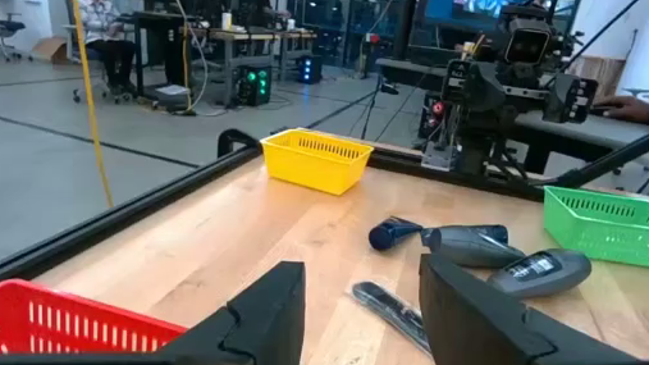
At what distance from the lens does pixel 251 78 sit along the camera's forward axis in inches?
153.89

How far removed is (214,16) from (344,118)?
1.387m

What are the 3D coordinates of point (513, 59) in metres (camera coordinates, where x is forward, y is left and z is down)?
(0.548, -0.249, -0.161)

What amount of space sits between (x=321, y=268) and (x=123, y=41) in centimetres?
372.6

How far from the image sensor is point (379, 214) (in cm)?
57.1

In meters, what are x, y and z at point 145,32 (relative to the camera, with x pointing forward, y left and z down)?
(3.890, 1.676, -1.397)

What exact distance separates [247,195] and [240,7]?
353.7cm

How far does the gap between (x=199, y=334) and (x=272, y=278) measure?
26 mm

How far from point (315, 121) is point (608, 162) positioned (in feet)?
9.739

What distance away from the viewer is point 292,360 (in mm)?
83

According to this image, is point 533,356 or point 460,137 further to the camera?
point 460,137

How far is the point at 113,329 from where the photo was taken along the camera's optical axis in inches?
9.78

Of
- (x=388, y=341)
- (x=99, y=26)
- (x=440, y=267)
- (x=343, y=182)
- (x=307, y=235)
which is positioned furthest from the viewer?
(x=99, y=26)

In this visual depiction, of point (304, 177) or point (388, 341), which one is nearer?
point (388, 341)

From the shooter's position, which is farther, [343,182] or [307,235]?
[343,182]

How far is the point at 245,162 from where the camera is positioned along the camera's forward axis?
2.322ft

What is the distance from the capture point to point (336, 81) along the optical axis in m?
5.078

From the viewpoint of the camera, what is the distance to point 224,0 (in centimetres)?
349.8

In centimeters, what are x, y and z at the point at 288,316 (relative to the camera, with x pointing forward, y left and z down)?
(7.8, 0.7, 2.6)

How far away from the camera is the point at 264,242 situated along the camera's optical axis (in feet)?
1.534

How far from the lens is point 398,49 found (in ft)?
4.290

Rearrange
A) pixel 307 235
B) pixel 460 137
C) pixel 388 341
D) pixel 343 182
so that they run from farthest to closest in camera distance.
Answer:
pixel 460 137 → pixel 343 182 → pixel 307 235 → pixel 388 341

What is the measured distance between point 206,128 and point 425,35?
2461 millimetres
